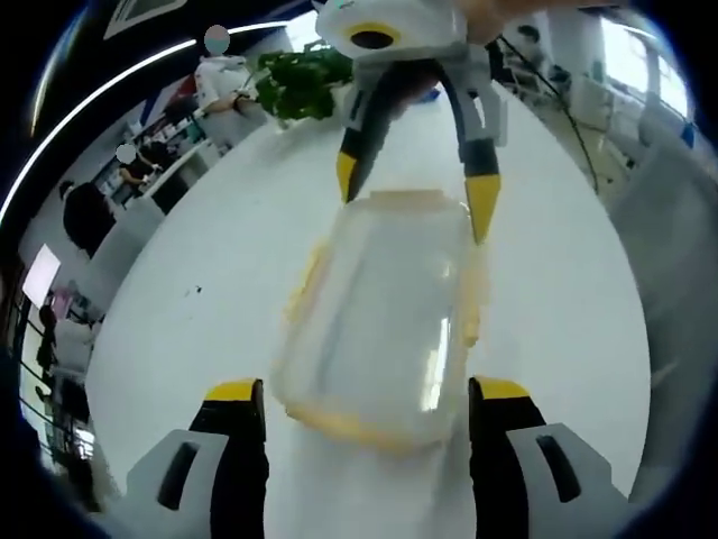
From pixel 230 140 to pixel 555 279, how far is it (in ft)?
5.014

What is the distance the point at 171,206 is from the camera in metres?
2.167

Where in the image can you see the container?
[381,320]

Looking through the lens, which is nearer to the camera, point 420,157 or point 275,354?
point 275,354

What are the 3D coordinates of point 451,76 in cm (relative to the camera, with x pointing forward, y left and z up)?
(10.2, -5.2, 11.7)

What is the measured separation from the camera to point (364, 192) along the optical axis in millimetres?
334

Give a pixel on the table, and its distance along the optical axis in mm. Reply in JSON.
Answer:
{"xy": [213, 303], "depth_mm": 285}

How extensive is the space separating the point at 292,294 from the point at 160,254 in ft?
1.753

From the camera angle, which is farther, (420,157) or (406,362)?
(420,157)

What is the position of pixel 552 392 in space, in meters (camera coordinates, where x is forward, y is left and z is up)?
(0.125, -0.147, -0.097)

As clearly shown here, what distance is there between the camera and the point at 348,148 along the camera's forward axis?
17.3 centimetres

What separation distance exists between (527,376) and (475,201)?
140mm

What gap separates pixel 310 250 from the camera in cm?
28.8

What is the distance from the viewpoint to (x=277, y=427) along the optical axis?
0.168 m

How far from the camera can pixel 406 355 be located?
152 mm

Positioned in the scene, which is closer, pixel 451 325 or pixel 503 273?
pixel 451 325

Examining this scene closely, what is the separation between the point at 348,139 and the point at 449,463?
0.257m

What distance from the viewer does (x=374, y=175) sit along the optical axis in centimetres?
35.6

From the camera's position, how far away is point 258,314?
250 millimetres
